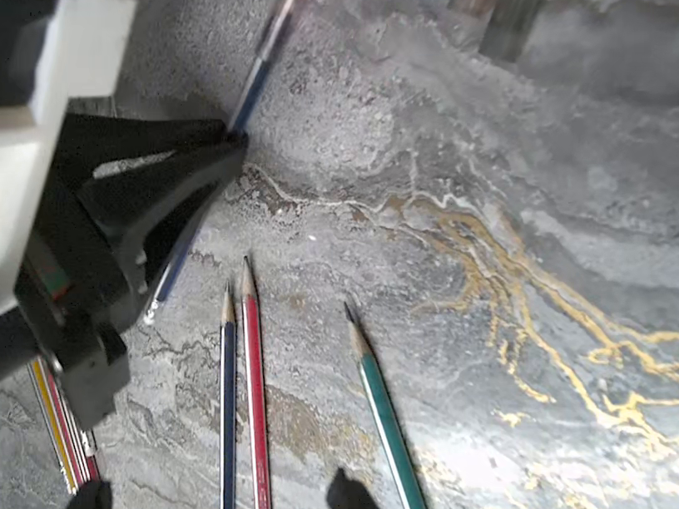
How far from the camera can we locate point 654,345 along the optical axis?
0.527 ft

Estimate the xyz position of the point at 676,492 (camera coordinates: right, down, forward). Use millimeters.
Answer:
(81, 55, 167)

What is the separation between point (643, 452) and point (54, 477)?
0.400m

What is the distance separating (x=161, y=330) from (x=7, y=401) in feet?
0.854

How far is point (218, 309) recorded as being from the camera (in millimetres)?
255

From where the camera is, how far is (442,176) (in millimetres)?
180

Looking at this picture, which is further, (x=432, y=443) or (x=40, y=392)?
(x=40, y=392)

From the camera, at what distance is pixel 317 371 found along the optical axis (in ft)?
0.751

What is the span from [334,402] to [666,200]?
0.422ft

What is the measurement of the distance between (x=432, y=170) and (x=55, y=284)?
12.0 centimetres

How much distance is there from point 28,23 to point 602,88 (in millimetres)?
140

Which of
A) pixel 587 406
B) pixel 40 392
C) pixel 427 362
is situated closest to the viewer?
pixel 587 406

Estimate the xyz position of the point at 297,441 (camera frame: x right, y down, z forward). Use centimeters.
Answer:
(-2.0, 7.3, 24.5)

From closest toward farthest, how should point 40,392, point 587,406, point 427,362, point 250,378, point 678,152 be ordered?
point 678,152
point 587,406
point 427,362
point 250,378
point 40,392

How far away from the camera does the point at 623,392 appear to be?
0.549 ft

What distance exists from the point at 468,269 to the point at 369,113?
0.056 metres

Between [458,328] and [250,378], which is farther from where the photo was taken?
[250,378]

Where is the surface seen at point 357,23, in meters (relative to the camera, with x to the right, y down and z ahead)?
(0.005, -0.071, 0.183)

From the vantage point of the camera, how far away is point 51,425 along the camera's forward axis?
0.385 meters

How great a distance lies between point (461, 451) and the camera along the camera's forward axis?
200mm

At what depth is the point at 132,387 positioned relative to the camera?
315 mm

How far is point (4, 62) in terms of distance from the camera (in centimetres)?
11.6

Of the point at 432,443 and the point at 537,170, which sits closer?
the point at 537,170
